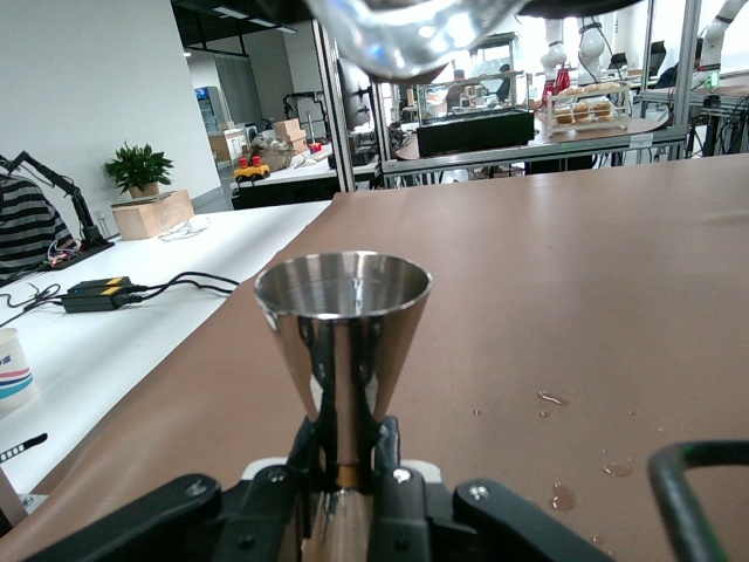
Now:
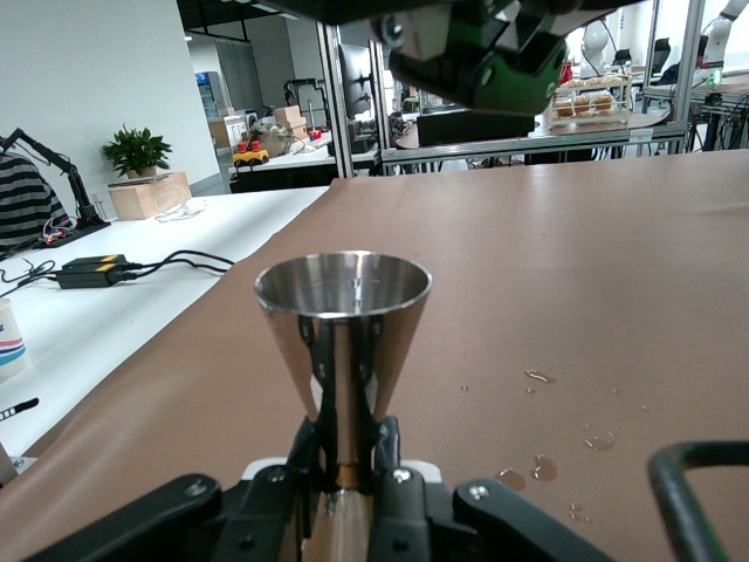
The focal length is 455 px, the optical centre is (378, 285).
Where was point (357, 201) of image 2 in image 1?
[360, 216]
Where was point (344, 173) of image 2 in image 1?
[346, 187]
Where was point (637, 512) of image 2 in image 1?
[660, 544]
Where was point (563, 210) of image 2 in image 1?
[567, 221]
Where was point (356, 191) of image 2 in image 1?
[358, 205]
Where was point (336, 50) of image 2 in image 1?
[334, 64]
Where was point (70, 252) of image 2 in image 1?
[75, 274]
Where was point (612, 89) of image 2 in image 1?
[610, 95]
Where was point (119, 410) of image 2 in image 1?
[129, 442]
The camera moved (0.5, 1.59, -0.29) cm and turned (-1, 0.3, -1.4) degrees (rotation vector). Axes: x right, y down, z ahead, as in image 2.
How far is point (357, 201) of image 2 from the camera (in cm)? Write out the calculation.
In image 1: (360, 216)
Lens distortion: small
Corrected for the turn = (360, 216) rotated by (1, -0.3, 1.4) degrees = (359, 207)
Parallax in y = 207 − 201 = 6 px, too small to triangulate
Depth ≈ 114.3 cm
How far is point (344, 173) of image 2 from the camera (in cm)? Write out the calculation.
In image 1: (346, 187)
Lens distortion: small
Corrected for the turn = (346, 187) rotated by (1, -0.3, 1.4) degrees = (346, 178)
Parallax in y = 178 − 173 = 5 px, too small to triangulate
Depth ≈ 148.6 cm
